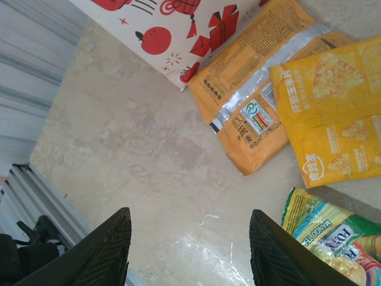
the orange packet at column 250, row 101-the yellow packet at column 333, row 113 closer to camera ... The yellow packet.
depth of the spot at pixel column 15, row 47 ... 20.8 inches.
nearer item, the spot at pixel column 306, row 55 vs the green packet at column 327, row 232 ... The green packet at column 327, row 232.
larger camera distance the spot at pixel column 341, row 214 or the spot at pixel column 219, row 210 ... The spot at pixel column 219, row 210.
estimated 3D distance, the green packet at column 327, row 232 to the spot at pixel column 347, row 185 ... 2.2 inches.
the orange packet at column 250, row 101 / the yellow packet at column 333, row 113 distance ... 3.4 inches.
the spot at pixel column 15, row 47 distance from the spot at pixel column 306, row 55 ... 23.7 inches.
estimated depth of the spot at pixel column 209, row 31 ... 11.3 inches.
